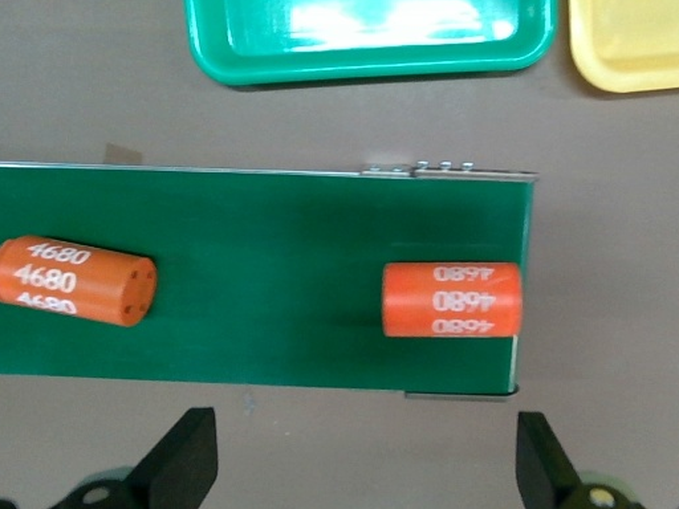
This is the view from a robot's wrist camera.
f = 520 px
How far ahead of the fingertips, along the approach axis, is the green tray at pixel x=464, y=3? 0.225 meters.
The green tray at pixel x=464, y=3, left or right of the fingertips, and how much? 0.056 meters right.
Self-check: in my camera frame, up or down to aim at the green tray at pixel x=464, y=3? Up.
